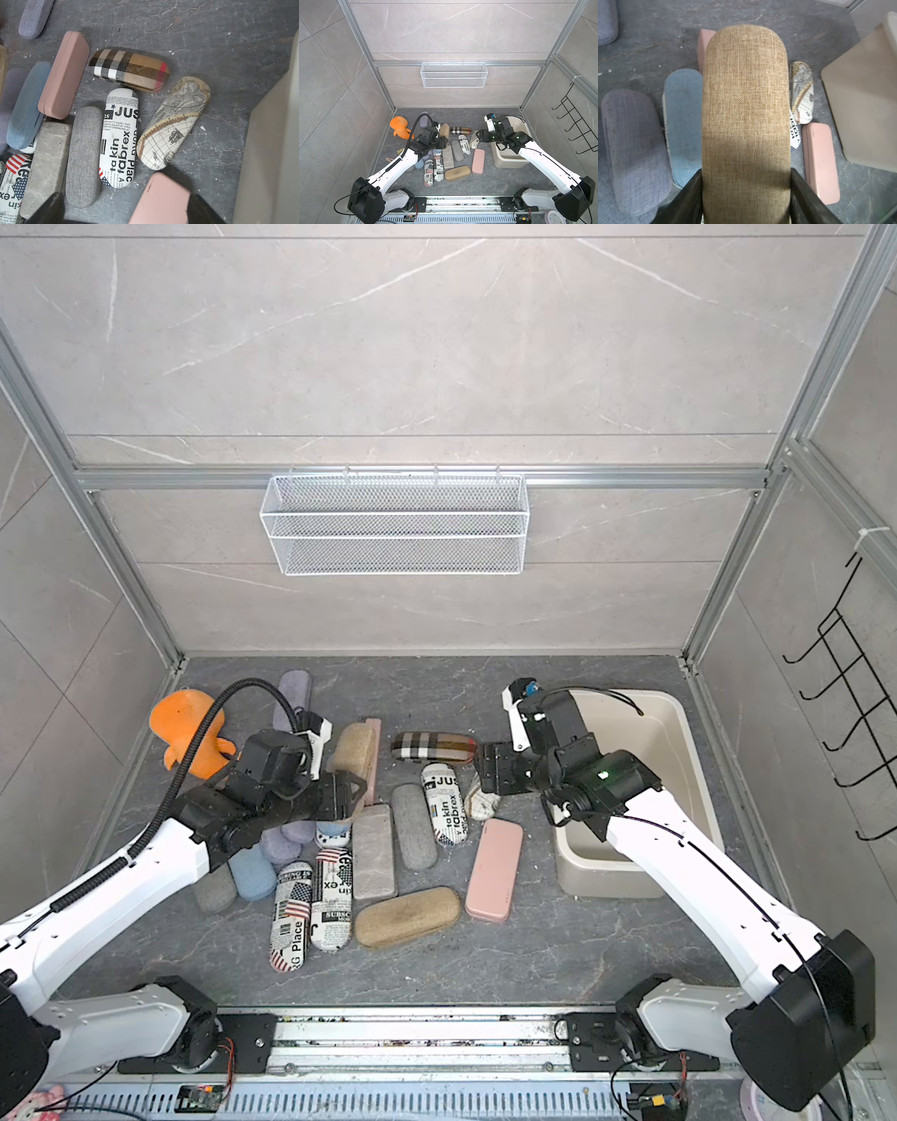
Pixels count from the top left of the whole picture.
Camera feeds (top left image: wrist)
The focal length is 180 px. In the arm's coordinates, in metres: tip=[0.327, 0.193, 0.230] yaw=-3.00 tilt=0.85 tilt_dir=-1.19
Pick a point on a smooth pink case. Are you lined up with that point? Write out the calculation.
Smooth pink case: at (154, 212)
Spot straight below the gripper: (160, 182)
Gap right in the image ≈ -0.010 m
Gap up in the image ≈ -0.037 m
Image right, in the arm's axes = (cos(yaw), sin(yaw)) = (cos(-3.00), sin(-3.00)) = (-0.990, -0.141)
Image up, in the arm's axes = (-sin(yaw), cos(yaw)) = (0.141, -0.990)
Move = gap right × image right + gap up × image up = -0.010 × (-0.990, -0.141) + (-0.037) × (0.141, -0.990) = (0.005, 0.038) m
Goal = tip + move = (0.327, 0.193) + (0.005, 0.038) = (0.332, 0.231) m
Distance to move = √(0.005² + 0.038²) = 0.038 m
Lined up (within 0.02 m)? 0.038 ≥ 0.02, so no
